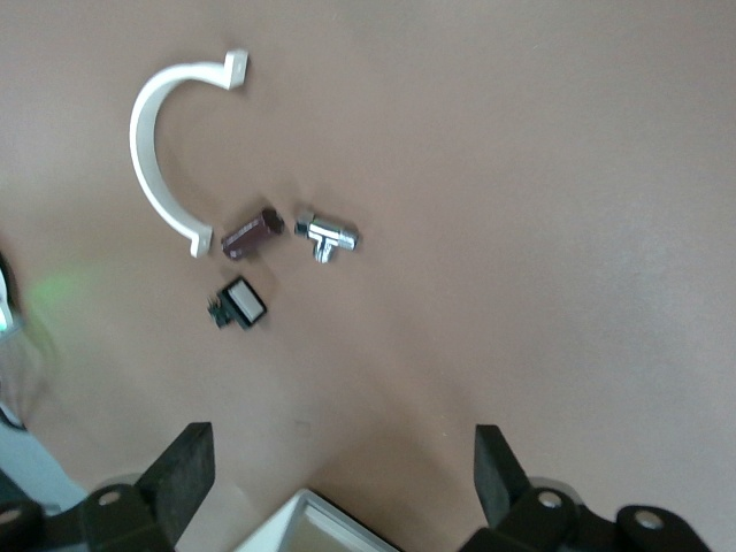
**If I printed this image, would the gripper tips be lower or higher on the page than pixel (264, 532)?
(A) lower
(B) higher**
B

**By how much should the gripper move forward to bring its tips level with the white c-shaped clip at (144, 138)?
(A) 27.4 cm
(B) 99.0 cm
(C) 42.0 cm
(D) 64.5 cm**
A

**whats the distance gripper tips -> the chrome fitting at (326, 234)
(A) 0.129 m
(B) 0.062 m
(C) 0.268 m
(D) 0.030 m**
C

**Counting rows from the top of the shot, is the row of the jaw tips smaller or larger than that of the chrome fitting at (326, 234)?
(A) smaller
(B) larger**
B

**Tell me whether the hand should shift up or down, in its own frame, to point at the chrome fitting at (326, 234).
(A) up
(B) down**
A

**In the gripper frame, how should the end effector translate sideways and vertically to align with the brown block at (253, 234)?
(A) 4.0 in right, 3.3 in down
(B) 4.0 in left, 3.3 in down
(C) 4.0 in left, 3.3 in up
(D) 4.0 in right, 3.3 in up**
C

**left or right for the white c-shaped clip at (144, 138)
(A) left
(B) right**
A

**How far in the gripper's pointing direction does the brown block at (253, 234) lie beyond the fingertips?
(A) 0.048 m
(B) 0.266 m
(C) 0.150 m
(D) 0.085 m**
B

